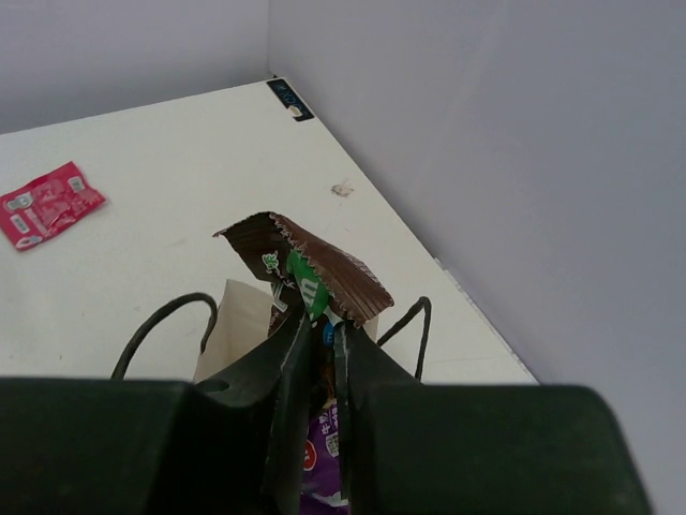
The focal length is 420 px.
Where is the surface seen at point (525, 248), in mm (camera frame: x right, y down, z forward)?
(195, -17, 448)

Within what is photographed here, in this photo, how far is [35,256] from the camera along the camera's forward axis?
46.2 centimetres

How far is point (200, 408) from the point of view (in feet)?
0.133

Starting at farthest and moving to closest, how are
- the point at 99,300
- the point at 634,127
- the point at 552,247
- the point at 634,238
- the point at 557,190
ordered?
the point at 99,300 > the point at 552,247 > the point at 557,190 > the point at 634,238 > the point at 634,127

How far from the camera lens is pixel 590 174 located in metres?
0.358

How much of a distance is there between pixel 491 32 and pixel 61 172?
517mm

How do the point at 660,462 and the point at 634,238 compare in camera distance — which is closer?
the point at 634,238

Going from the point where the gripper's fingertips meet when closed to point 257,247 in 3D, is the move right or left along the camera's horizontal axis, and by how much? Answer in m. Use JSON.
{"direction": "left", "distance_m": 0.020}

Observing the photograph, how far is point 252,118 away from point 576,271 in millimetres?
502

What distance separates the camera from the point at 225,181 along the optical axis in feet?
1.877

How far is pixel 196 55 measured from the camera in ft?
2.144

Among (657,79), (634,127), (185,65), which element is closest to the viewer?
(657,79)

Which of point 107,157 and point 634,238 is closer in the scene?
point 634,238

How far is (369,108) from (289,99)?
7.12 inches

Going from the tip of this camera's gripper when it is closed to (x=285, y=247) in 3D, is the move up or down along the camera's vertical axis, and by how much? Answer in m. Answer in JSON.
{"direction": "up", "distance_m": 0.021}

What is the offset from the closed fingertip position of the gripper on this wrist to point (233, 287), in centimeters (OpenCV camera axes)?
(-5.7, -0.3, 9.3)

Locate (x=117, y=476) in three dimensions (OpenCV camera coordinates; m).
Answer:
(-0.016, 0.016, 0.030)

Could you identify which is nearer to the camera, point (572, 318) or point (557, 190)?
point (557, 190)

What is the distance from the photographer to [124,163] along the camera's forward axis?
0.558 meters

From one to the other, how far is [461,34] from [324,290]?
39.4 cm

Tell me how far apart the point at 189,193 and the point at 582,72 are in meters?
0.454

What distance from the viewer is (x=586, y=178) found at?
0.362 metres

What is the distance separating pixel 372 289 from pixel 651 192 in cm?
31.1

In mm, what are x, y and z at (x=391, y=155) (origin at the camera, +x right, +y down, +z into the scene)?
(66, -149, 575)

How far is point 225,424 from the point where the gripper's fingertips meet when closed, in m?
0.105

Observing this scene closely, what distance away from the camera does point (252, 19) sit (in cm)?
65.8

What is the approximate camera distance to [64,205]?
1.623 ft
